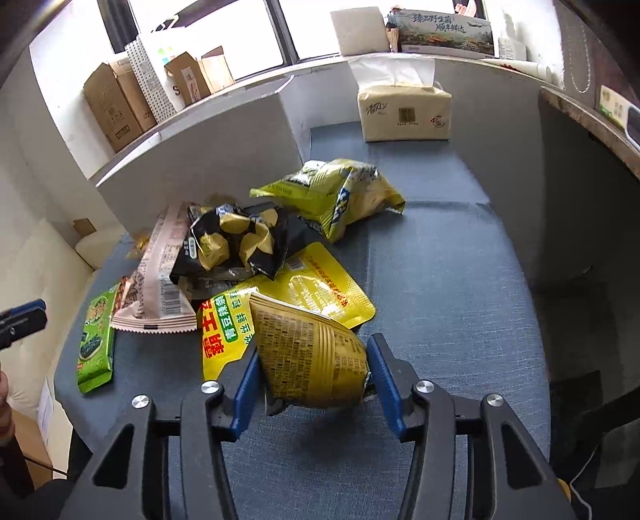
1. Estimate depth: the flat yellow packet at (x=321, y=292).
16.5 cm
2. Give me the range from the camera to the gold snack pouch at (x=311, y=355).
9.8 cm
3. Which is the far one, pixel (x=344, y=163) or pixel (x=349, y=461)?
pixel (x=344, y=163)
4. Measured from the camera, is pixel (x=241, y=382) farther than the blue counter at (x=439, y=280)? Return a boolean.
false
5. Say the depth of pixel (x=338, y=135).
36.7 cm
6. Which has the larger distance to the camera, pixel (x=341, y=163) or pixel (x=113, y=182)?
pixel (x=113, y=182)
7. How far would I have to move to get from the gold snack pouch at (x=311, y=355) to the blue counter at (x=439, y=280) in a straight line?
11.2 cm
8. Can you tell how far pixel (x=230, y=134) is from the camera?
20.2 cm
